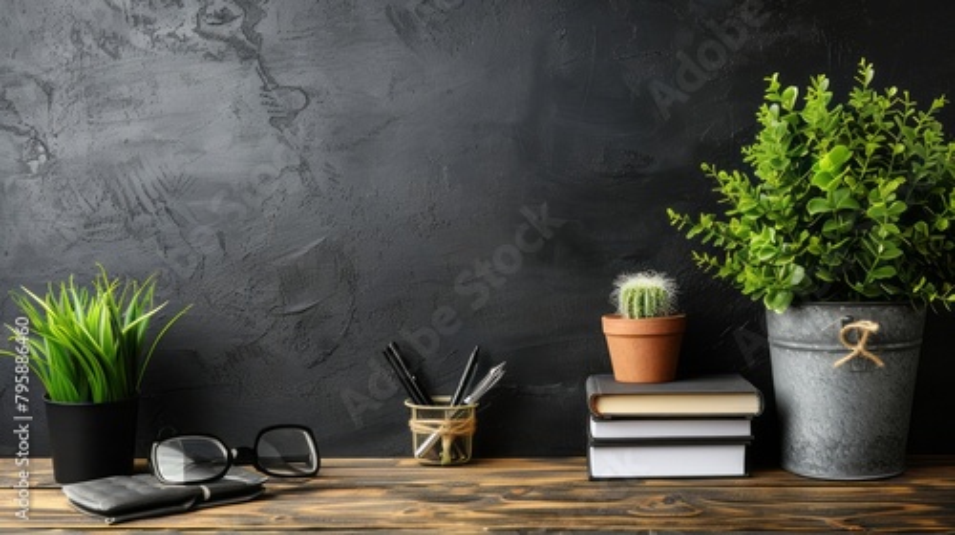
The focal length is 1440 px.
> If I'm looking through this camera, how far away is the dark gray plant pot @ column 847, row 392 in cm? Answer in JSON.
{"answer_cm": 125}
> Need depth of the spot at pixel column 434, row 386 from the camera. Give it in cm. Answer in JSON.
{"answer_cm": 139}
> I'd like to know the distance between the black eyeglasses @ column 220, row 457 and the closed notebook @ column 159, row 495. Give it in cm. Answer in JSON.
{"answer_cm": 9}
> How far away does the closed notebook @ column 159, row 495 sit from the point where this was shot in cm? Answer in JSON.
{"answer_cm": 120}
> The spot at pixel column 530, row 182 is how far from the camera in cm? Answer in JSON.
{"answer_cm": 138}
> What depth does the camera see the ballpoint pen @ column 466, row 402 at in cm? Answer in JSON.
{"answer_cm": 135}
